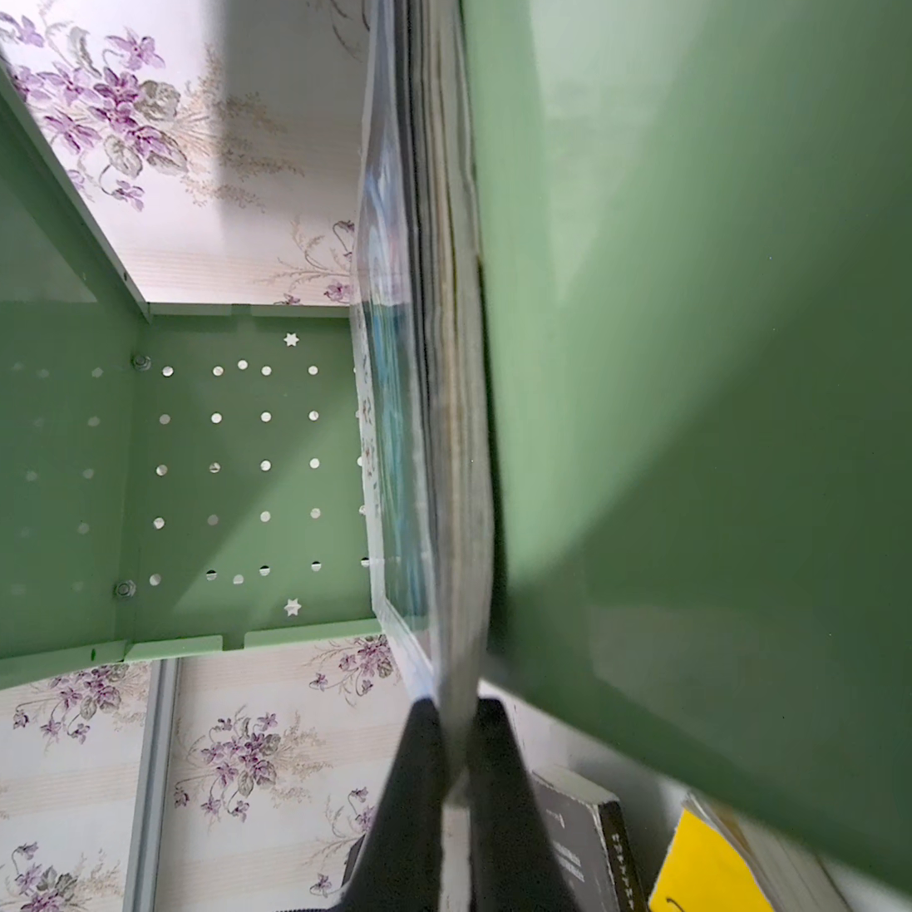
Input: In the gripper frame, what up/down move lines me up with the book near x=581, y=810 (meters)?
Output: In the gripper frame, the vertical correction needed to align with the book near x=581, y=810 is 0.194 meters down.
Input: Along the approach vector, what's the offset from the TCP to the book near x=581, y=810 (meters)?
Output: About 0.100 meters.
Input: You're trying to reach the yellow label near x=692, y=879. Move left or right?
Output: Easy: right.
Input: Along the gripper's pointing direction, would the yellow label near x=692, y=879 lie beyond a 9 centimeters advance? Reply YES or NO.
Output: NO.
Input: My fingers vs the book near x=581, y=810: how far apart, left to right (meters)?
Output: My estimate is 0.065 meters right.
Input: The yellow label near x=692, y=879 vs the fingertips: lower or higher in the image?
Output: In the image, the yellow label near x=692, y=879 appears lower than the fingertips.
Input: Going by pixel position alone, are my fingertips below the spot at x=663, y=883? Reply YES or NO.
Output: NO.
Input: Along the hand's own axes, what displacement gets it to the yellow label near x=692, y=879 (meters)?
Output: It's 0.095 meters right, 0.161 meters down and 0.057 meters forward in the gripper's frame.
